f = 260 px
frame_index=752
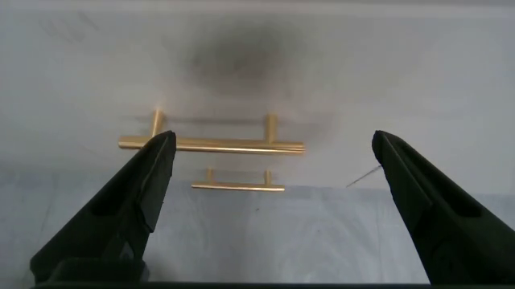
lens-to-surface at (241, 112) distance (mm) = 218
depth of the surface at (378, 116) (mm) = 218
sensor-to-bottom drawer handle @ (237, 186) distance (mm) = 411
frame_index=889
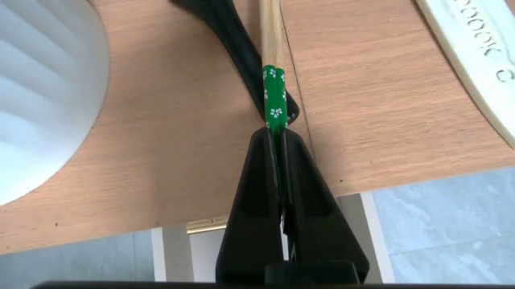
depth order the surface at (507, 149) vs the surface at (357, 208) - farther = surface at (357, 208)
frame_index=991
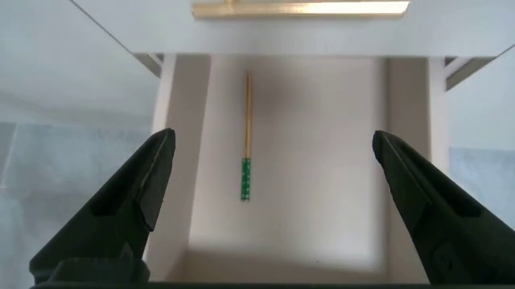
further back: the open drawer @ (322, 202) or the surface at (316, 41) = open drawer @ (322, 202)
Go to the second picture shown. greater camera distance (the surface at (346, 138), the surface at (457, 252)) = surface at (457, 252)
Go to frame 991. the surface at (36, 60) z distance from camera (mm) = 333
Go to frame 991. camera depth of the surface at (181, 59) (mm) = 368
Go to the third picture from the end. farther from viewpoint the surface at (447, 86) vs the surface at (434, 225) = surface at (447, 86)
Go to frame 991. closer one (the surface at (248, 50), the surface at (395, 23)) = surface at (395, 23)
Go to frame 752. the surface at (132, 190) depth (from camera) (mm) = 88
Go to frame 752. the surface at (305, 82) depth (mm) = 176
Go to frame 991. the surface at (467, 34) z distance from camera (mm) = 239
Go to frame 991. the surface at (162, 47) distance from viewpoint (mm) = 287
